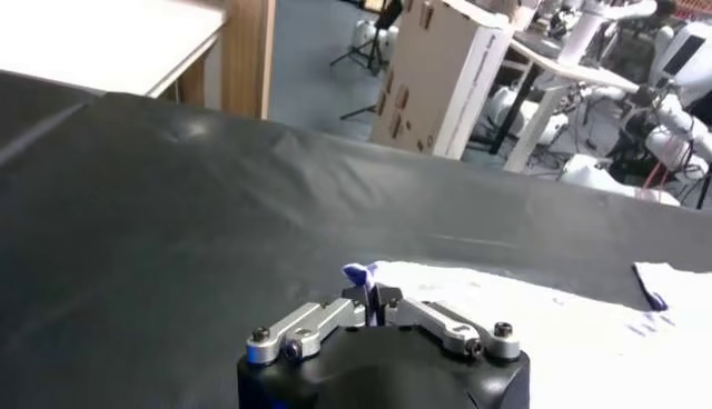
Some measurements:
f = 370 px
How far does the spot at pixel (480, 72) lie from the point of view of this shot?
Options: 1049 mm | 1563 mm
Answer: 1049 mm
How far does the camera sit from the spot at pixel (349, 148)?
Options: 964 mm | 2011 mm | 462 mm
Answer: 462 mm
Tell me the distance between the camera and the spot at pixel (297, 386).
Options: 48 mm | 136 mm | 81 mm
Answer: 136 mm
How far from the camera would you say the spot at pixel (195, 317) is?
Options: 245 mm | 143 mm | 48 mm | 83 mm
Answer: 245 mm
Give me the depth of the spot at pixel (264, 388).
Options: 139 mm | 293 mm
Answer: 139 mm
What's the distance to the spot at pixel (494, 285) from the camera position?
Options: 317 mm | 181 mm
Answer: 317 mm
Can you tell how far the spot at pixel (330, 177) is from the camera?
Options: 188 mm | 406 mm
Answer: 406 mm
I'd like to know the distance between the spot at pixel (480, 72) and the spot at pixel (494, 285).
Options: 3096 mm | 1662 mm | 5769 mm | 892 mm
Answer: 892 mm
